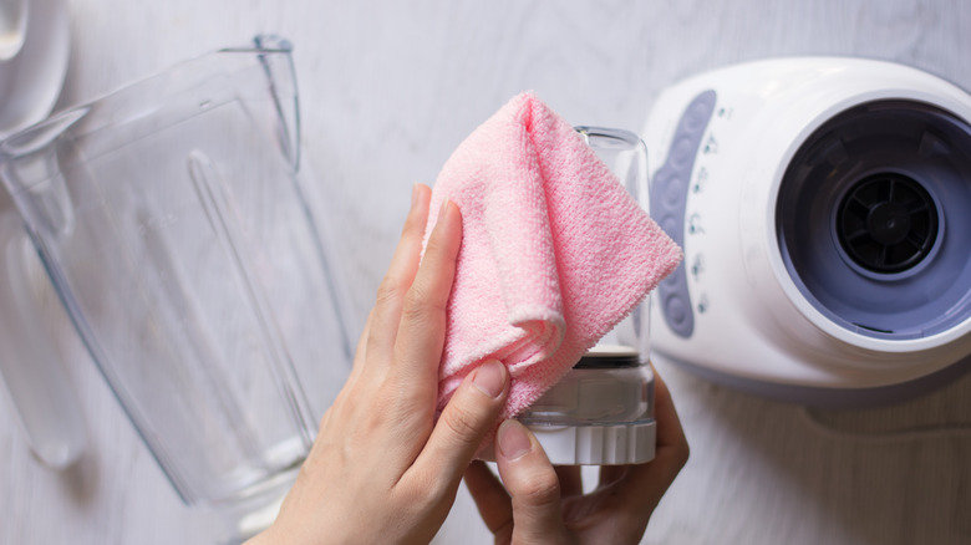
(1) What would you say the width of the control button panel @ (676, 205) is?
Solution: 25 mm
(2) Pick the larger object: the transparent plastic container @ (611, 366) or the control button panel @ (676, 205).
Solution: the transparent plastic container
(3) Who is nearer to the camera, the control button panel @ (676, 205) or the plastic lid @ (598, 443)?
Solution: the plastic lid
